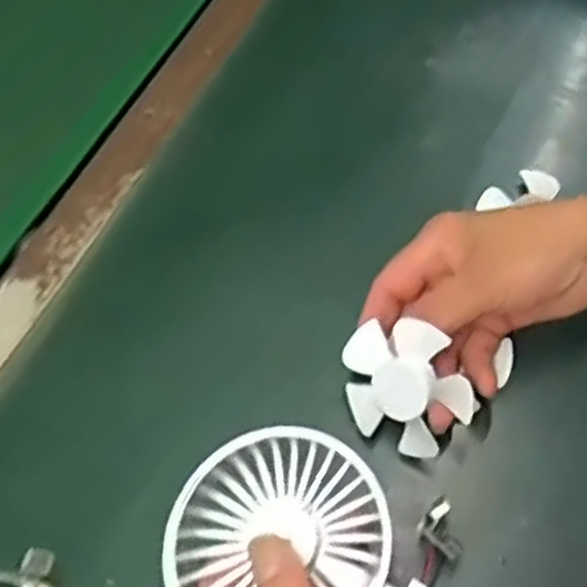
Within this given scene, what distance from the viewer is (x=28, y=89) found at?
0.570m

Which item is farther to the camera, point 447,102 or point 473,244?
point 447,102

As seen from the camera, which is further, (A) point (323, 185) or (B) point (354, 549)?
(A) point (323, 185)

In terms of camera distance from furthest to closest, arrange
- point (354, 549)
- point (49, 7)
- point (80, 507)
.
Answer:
point (49, 7) > point (80, 507) > point (354, 549)

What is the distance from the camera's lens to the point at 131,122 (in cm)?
52.9

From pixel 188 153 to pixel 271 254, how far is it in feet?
0.284

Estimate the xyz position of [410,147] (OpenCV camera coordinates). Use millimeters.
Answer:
(81, -102, 512)

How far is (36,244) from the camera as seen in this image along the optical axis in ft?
1.638

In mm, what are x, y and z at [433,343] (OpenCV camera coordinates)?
(70, 24, 374)

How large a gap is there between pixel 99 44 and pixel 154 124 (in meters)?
0.087

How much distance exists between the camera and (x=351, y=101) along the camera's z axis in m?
0.513

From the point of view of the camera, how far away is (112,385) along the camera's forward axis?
47.6cm

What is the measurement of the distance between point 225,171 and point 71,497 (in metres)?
0.213

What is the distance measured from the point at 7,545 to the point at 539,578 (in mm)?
267

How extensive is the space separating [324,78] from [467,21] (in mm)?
137

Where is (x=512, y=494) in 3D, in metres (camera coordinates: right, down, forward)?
(0.115, 0.104, 0.396)

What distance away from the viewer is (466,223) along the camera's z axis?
1.243ft

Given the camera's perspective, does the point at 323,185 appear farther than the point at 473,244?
Yes

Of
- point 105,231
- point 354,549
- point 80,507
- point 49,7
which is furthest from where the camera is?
point 49,7

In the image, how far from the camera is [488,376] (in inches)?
15.37

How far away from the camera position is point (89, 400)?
1.541 ft

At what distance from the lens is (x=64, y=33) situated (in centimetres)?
56.0

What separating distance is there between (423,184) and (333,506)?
0.240 m
